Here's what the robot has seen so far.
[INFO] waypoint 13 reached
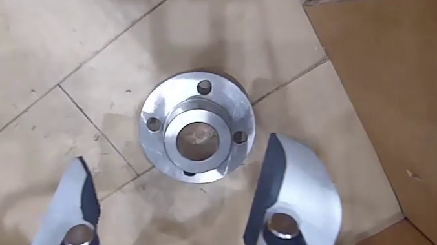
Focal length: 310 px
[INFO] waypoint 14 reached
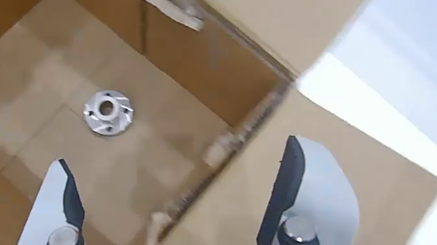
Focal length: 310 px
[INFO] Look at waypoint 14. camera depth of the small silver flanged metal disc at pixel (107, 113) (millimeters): 373
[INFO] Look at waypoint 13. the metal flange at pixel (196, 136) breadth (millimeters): 55
